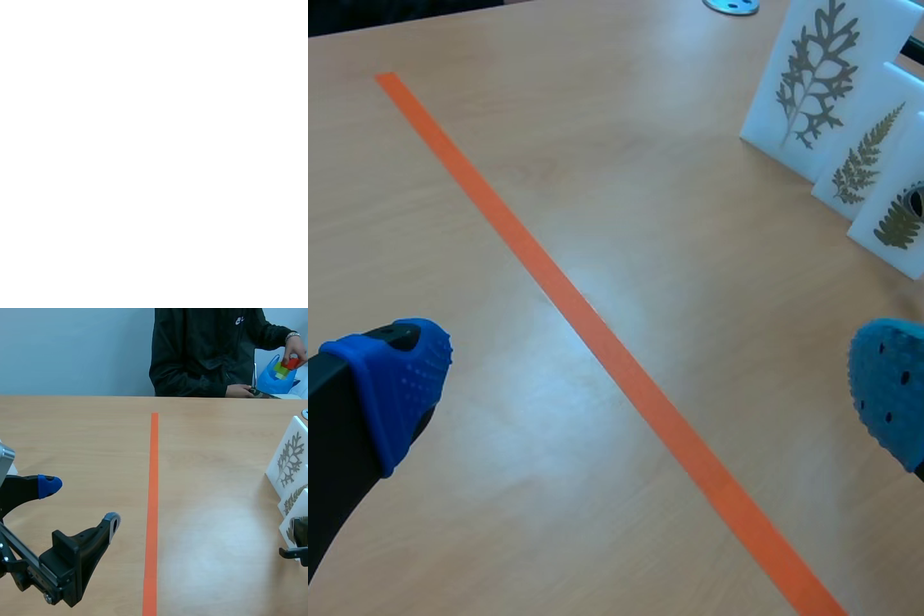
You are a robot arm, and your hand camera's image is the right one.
Point [842, 562] vs the cards seen at [916, 255], which is nearer the lens?
Answer:
point [842, 562]
What's the distance from my viewpoint to point [563, 557]? (in millimeters)
Answer:
234 mm
Relative to the camera, is point [718, 331] farther off than point [748, 484]? Write 1 for yes and 0 for no.
Answer:
1
